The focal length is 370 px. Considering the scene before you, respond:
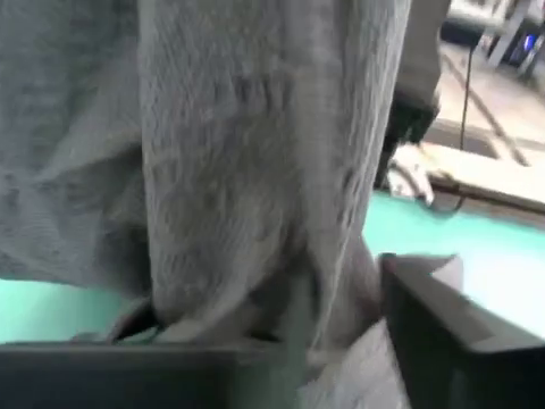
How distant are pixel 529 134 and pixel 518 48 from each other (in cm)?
106.1

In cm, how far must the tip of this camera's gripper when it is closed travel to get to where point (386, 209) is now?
29.9

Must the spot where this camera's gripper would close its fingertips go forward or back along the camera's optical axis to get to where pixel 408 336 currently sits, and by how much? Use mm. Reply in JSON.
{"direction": "back", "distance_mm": 29}

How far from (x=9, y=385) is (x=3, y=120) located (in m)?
0.116

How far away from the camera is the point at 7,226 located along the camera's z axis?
138 millimetres

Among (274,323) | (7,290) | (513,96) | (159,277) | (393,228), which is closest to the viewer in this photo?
(274,323)

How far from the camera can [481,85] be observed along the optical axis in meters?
2.907

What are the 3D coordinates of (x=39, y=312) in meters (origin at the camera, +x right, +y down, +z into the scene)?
(-0.156, 0.073, 0.260)

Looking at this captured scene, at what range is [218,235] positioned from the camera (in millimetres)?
100

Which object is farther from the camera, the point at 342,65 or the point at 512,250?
the point at 512,250

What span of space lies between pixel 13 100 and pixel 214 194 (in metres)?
0.078

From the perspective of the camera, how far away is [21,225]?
138 mm

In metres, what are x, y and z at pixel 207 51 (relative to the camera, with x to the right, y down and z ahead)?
(-0.015, -0.035, 0.086)

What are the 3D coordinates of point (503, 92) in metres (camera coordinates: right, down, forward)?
(1.935, -0.939, 2.905)

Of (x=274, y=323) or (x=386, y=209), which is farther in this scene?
(x=386, y=209)

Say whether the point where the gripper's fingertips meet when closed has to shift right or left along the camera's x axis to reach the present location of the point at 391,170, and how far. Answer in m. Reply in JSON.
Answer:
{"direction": "right", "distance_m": 0.119}

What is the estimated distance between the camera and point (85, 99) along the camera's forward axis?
12.4cm

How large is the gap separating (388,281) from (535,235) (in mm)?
416

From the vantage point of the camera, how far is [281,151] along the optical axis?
91 millimetres

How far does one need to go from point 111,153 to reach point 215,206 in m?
0.047

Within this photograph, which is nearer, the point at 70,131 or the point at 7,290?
the point at 70,131

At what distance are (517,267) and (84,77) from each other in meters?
0.407

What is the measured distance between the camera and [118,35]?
0.114 metres

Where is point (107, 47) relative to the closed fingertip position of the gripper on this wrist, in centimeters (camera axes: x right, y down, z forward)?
(-7.1, -6.7, 0.9)

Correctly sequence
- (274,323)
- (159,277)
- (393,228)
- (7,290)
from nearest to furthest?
(274,323), (159,277), (7,290), (393,228)

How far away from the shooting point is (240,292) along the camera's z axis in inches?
3.98

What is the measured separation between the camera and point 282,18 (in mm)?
77
